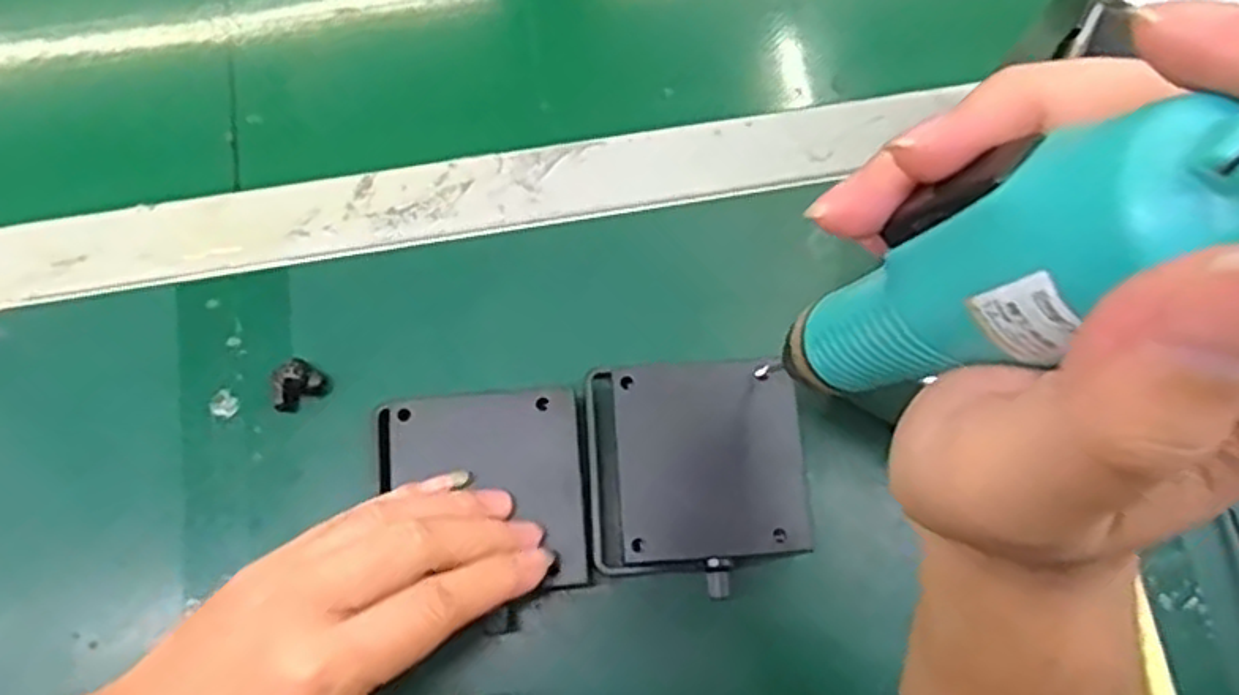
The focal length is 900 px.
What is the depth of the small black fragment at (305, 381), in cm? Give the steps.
Edge pixels: (272, 385), (331, 385)
Physical size ~ 2.7 cm
Size in the image = 331 - 272 = 59 px
Depth = focal length * physical size / size in the image = 900 * 2.7 / 59 = 41.2 cm
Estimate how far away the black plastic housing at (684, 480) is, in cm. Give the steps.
Edge pixels: (710, 362), (711, 599)
Physical size ~ 10.5 cm
Size in the image = sqrt((711 - 710)**2 + (599 - 362)**2) = 237 px
Depth = focal length * physical size / size in the image = 900 * 10.5 / 237 = 39.9 cm
